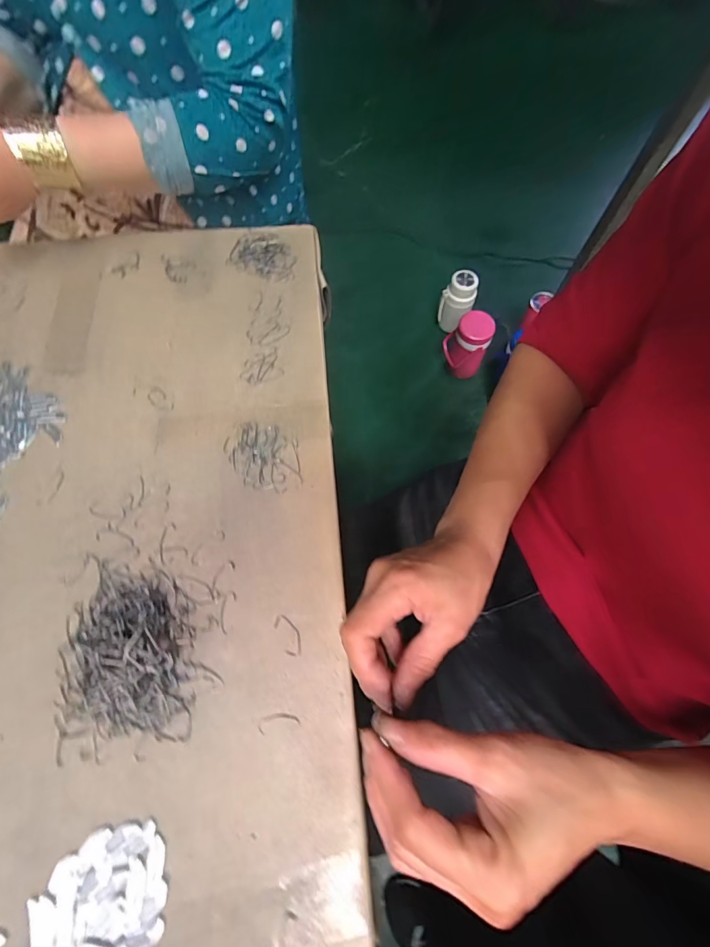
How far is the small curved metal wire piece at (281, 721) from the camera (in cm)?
33.4
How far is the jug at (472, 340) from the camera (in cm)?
130.6
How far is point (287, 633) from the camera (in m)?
0.356
